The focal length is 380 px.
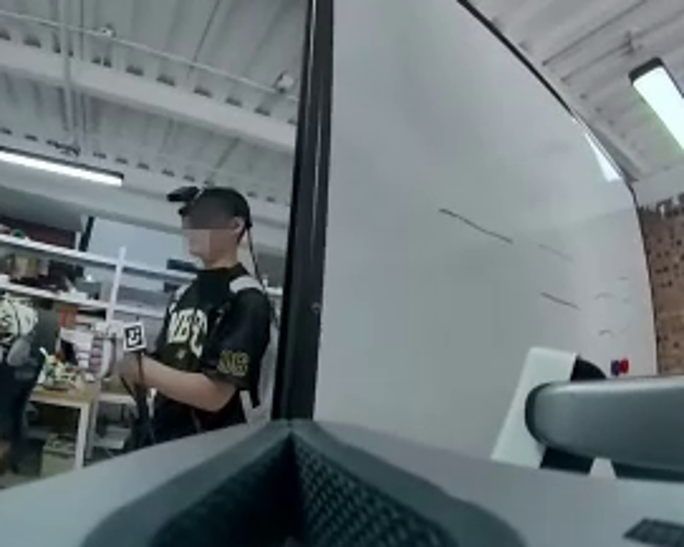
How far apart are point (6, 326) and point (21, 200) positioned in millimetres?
3127

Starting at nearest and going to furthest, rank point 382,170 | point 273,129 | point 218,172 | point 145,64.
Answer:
point 382,170
point 145,64
point 273,129
point 218,172

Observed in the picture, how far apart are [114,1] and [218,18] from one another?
0.662 m

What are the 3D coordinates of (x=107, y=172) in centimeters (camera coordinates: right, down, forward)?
(-220.6, -92.1, 309.6)

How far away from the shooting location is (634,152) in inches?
126.47

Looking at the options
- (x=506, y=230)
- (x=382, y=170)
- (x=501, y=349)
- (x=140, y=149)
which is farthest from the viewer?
(x=140, y=149)

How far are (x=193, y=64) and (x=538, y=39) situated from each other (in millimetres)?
2345

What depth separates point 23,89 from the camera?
2.387m

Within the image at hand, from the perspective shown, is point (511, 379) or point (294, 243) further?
point (511, 379)

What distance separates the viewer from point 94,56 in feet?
7.024

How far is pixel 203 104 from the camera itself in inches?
104.62

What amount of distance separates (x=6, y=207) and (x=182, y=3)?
12.494ft

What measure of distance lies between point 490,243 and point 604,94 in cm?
318.4

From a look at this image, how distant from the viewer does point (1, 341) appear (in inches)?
59.91

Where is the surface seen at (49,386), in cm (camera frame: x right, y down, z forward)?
(-219.4, 94.6, 240.7)

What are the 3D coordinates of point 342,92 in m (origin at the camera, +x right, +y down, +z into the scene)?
(0.002, -0.139, 0.273)

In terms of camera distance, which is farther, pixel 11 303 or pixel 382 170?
pixel 11 303

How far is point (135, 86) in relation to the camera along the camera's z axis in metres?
2.359

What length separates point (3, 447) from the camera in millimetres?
1098

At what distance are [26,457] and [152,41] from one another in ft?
11.471

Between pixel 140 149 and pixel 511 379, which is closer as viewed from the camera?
pixel 511 379

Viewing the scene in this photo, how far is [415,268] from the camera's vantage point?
294mm

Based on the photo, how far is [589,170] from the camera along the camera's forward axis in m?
0.744
